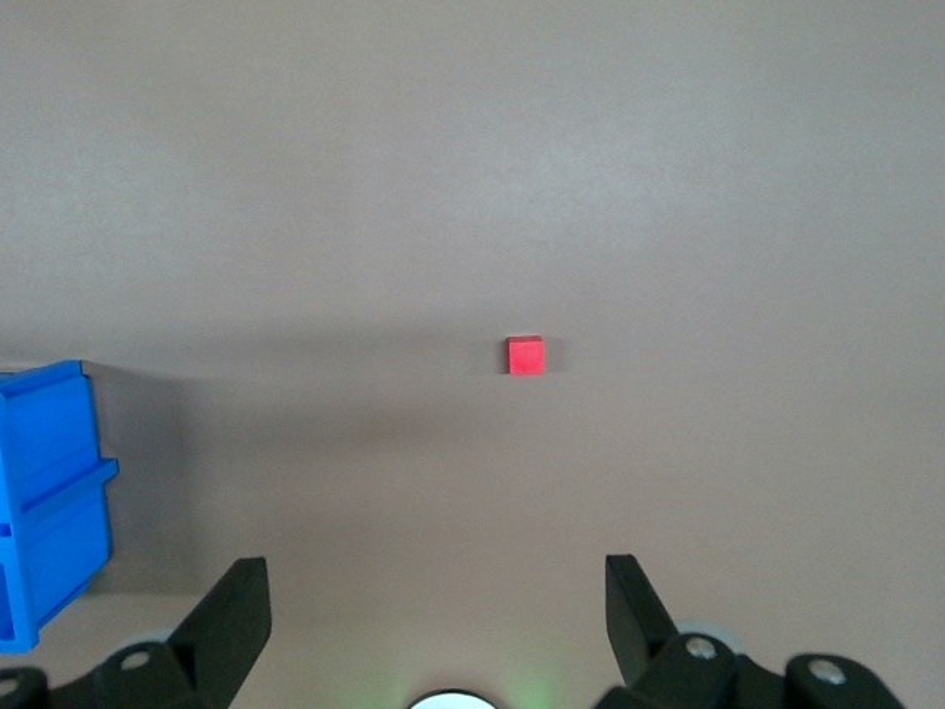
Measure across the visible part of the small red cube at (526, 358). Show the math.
Real size ≈ 3.9 cm
Edge pixels: (526, 336), (526, 374)
Size in the image = 374 - 336 = 38 px
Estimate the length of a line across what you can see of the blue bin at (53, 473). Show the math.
Real size ≈ 25.4 cm
Edge pixels: (59, 364), (59, 612)
Size in the image = 612 - 364 = 248 px
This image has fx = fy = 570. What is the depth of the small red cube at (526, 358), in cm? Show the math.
Distance from the camera = focal length × real size / size in the image = 570 × 3.9 / 38 = 58.5 cm
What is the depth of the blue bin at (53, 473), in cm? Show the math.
Distance from the camera = focal length × real size / size in the image = 570 × 25.4 / 248 = 58.4 cm
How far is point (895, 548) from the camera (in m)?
0.66
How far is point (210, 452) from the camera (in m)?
0.65
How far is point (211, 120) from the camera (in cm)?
57.6
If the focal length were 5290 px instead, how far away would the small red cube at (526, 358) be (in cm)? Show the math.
Distance from the camera = focal length × real size / size in the image = 5290 × 3.9 / 38 = 542.9 cm
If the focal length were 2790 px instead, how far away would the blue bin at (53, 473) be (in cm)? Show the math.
Distance from the camera = focal length × real size / size in the image = 2790 × 25.4 / 248 = 285.8 cm
